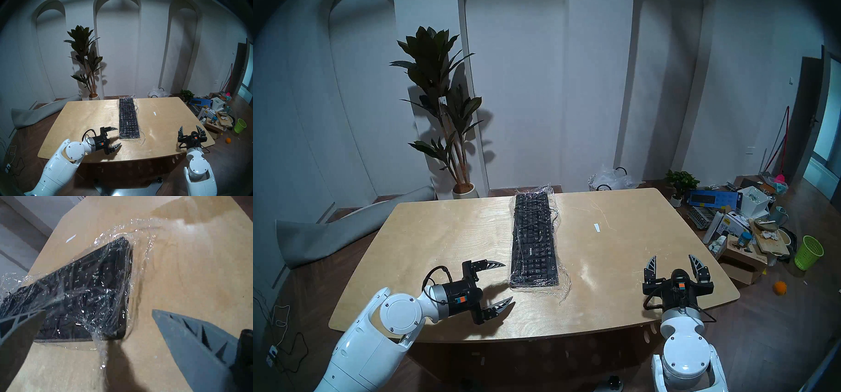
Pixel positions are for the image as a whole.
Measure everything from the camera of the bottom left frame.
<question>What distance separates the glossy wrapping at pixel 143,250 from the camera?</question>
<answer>Somewhere near 0.213 m.</answer>
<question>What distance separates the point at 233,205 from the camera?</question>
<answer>Somewhere near 0.159 m.</answer>
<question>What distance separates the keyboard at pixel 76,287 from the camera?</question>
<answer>Somewhere near 0.234 m.</answer>
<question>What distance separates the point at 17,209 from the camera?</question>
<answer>Somewhere near 1.739 m.</answer>
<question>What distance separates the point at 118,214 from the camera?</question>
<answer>Somewhere near 0.325 m.</answer>
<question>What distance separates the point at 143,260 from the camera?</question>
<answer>Somewhere near 0.202 m.</answer>
